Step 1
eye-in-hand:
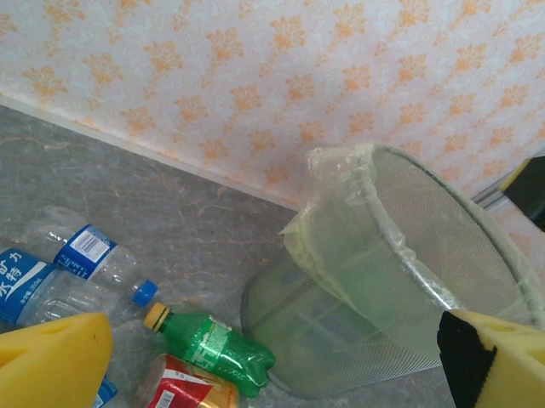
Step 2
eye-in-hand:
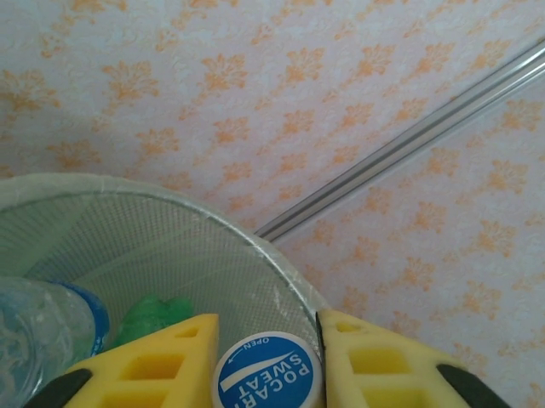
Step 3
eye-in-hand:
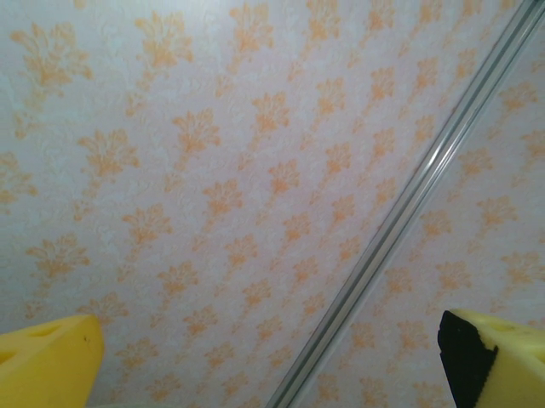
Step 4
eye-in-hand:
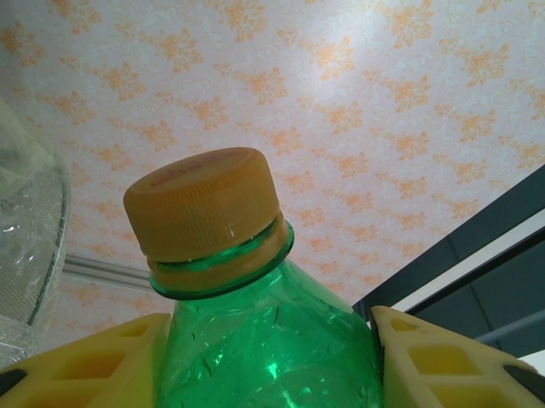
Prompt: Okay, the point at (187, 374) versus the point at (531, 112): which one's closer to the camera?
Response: It looks like the point at (187, 374) is nearer.

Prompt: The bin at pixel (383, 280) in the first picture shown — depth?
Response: Its depth is about 284 mm.

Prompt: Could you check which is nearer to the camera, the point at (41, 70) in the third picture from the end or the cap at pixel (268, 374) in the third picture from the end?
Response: Looks like the cap at pixel (268, 374) in the third picture from the end.

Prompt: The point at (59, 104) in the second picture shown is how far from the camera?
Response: Approximately 330 mm.

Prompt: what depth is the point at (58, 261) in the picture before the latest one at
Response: About 349 mm from the camera.

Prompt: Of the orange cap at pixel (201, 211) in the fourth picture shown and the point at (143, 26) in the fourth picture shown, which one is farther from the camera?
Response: The farther one is the point at (143, 26) in the fourth picture shown.

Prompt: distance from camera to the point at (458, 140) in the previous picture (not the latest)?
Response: Around 593 mm.

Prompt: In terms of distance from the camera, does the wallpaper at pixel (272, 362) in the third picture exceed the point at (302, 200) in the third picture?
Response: Yes

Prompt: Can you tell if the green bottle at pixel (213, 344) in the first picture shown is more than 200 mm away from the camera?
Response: Yes

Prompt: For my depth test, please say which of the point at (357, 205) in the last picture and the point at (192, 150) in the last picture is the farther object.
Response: The point at (357, 205) in the last picture is further.

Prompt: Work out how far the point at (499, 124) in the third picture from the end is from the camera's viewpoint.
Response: 510 mm, roughly.

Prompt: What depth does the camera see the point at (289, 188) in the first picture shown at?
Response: 737 mm, roughly.

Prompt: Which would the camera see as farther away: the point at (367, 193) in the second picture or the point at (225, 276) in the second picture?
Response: That's the point at (367, 193) in the second picture.

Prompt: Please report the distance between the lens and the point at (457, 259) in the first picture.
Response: 471 mm or so.

